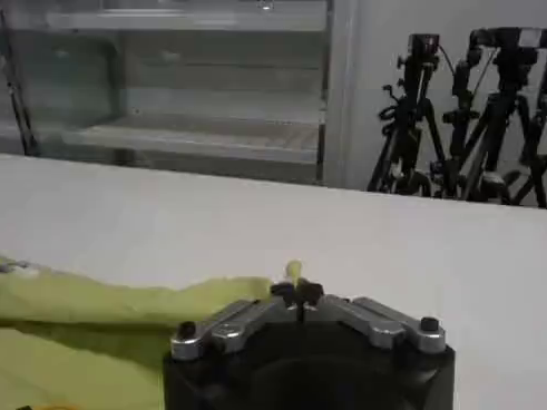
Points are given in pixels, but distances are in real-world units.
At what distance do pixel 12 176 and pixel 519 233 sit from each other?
836mm

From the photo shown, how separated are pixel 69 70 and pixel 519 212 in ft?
4.616

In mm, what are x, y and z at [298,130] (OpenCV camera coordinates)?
(88, -263, 1321)

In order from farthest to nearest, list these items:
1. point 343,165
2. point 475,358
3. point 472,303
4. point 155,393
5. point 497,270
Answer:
point 343,165, point 497,270, point 472,303, point 475,358, point 155,393

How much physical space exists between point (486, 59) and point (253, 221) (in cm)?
124.5

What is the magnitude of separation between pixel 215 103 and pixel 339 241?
1.146 meters

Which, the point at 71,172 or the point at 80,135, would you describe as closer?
the point at 71,172

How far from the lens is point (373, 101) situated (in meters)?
1.476

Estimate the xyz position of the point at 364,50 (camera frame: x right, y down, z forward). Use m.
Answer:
(0.357, -0.600, 1.432)

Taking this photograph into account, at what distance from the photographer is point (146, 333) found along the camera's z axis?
0.300 metres

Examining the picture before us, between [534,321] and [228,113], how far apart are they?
1305mm

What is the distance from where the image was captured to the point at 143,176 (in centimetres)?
67.8

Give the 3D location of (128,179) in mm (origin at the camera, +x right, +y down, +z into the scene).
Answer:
(-255, -44, 661)

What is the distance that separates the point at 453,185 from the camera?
43.93 inches

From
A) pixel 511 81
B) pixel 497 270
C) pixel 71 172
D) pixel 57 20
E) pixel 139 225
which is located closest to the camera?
pixel 497 270

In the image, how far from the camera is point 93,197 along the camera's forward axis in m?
0.594

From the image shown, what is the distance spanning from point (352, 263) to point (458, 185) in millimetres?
873

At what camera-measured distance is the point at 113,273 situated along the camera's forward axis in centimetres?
39.7

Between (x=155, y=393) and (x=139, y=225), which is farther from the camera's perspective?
(x=139, y=225)

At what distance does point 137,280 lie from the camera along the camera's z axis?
1.265 ft

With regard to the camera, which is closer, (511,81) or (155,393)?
(155,393)

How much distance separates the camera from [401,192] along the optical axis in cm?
107.5

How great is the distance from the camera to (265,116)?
1440 mm
